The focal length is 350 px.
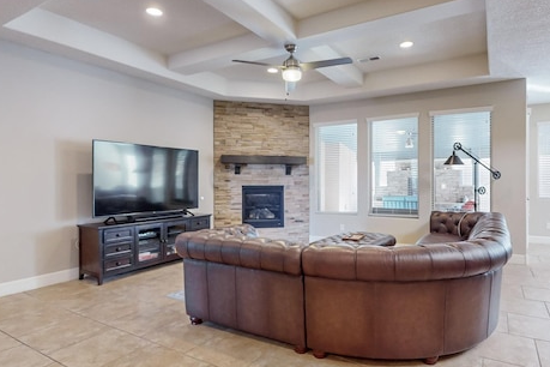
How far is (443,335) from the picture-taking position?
231 cm

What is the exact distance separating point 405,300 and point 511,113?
4490mm

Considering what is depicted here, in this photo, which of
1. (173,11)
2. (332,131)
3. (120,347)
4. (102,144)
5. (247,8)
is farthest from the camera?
(332,131)

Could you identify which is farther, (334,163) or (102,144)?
(334,163)

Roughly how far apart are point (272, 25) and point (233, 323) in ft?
9.44

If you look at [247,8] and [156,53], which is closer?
[247,8]

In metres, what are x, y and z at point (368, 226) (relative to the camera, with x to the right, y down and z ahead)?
(1.80, 0.81, 6.54)

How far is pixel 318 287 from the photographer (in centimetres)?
240

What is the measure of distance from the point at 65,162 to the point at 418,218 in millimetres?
5497

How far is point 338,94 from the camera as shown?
20.5 ft

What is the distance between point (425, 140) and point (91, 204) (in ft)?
17.6

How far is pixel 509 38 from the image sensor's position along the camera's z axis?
3570mm

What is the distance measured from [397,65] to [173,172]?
3954mm

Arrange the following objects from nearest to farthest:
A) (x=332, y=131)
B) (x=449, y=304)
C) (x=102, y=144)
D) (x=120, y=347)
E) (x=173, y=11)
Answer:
1. (x=449, y=304)
2. (x=120, y=347)
3. (x=173, y=11)
4. (x=102, y=144)
5. (x=332, y=131)

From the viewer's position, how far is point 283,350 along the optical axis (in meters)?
2.61

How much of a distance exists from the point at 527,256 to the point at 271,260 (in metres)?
5.04

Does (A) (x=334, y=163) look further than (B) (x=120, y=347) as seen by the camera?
Yes

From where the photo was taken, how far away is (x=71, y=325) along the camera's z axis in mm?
3193

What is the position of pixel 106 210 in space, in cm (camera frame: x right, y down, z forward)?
(-217, 34, 458)

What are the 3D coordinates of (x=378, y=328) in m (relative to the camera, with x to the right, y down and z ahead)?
(0.69, 0.96, 2.29)

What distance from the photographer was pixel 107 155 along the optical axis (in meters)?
4.59

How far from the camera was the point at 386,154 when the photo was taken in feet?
21.1

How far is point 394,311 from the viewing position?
226 cm
